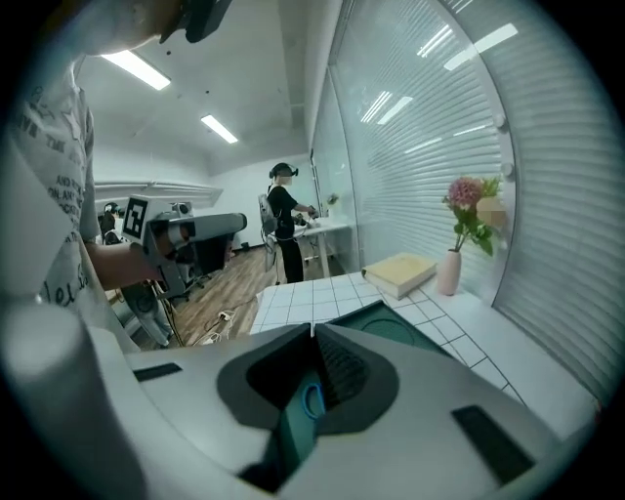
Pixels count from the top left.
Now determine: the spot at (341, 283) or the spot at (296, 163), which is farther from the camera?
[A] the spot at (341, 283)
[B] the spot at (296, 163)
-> B
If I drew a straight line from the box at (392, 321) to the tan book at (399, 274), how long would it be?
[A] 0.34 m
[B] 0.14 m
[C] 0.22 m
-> C
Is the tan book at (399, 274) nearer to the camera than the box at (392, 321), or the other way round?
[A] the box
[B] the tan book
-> A
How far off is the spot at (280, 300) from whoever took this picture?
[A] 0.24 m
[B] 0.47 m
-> B
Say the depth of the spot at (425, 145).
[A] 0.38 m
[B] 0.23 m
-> A
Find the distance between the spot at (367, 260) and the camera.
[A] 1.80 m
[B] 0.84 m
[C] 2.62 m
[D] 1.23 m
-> D
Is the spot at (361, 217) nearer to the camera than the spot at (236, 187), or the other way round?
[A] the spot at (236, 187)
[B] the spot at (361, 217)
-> B
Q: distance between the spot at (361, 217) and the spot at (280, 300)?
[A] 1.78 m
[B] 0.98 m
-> B
